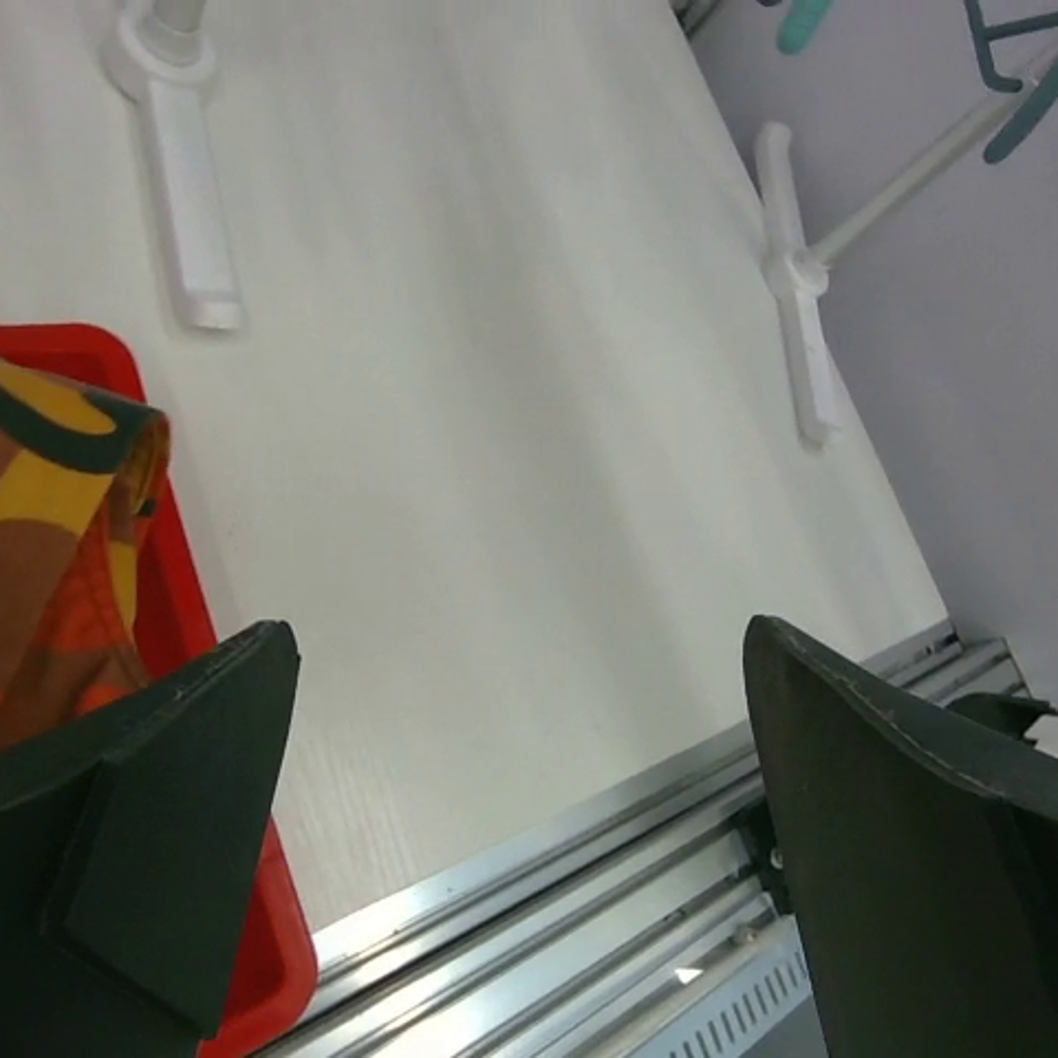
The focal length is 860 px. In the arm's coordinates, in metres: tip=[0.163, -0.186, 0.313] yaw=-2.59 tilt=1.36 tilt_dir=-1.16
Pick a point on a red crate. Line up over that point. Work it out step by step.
Red crate: pixel (276, 970)
Going straight down, the gripper lands at: (159, 823)
Gap right in the image ≈ 0.038 m
Gap up in the image ≈ -0.057 m
Image right, in the arm's axes = (cos(yaw), sin(yaw)) = (cos(-2.59), sin(-2.59)) = (-0.852, -0.524)
Image up, in the arm's axes = (-sin(yaw), cos(yaw)) = (0.524, -0.852)
Move = gap right · image right + gap up · image up = 0.038 · (-0.852, -0.524) + (-0.057) · (0.524, -0.852) = (-0.062, 0.029) m
Target = tip + move = (0.163, -0.186) + (-0.062, 0.029) = (0.101, -0.157) m
Length of the move = √((-0.062)² + 0.029²) = 0.068 m
Lined up before moving (within 0.02 m)? 0.068 ≥ 0.02, so no
